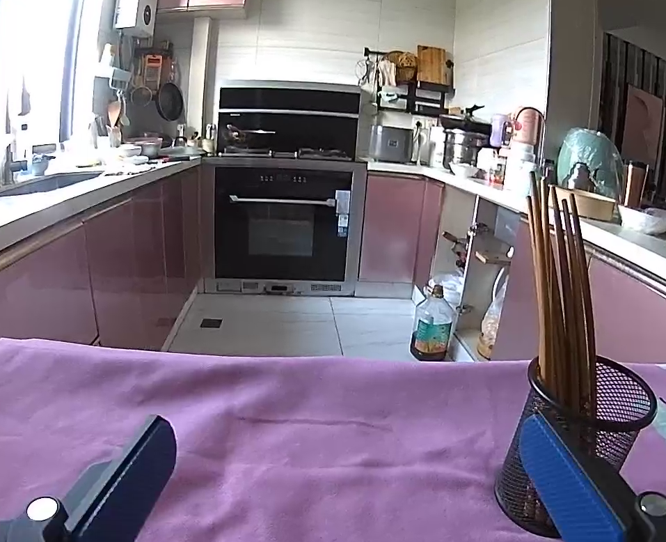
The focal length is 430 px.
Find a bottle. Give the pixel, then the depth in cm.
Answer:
(433, 327), 181.0 cm

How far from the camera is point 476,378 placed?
14.92 inches

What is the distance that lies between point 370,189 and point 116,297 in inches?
61.05

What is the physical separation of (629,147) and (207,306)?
353.7cm

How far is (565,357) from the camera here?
0.243 meters

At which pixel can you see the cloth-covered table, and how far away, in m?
[273, 442], 0.292 m

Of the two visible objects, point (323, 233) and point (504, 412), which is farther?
point (323, 233)

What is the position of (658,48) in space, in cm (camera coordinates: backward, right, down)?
(-259.9, 286.4, -205.6)

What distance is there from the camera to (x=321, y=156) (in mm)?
2334

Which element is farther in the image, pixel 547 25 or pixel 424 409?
pixel 547 25

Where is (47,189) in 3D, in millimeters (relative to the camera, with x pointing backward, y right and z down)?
(-1269, -1022, -304)

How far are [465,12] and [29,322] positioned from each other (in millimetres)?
2899

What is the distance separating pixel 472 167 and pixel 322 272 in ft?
3.399

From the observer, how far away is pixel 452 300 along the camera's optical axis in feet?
6.282

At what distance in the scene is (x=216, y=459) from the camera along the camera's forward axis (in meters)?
0.269

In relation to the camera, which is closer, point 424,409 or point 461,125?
point 424,409

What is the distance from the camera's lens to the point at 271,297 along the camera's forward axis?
2.425m

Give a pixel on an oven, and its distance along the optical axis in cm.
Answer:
[290,207], 232.7 cm

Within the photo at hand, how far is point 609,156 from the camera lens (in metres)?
1.409

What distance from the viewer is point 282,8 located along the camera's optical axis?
2.452 m

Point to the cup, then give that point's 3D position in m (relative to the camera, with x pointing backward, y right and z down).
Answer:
(612, 443), at (-0.184, 0.153, 0.092)
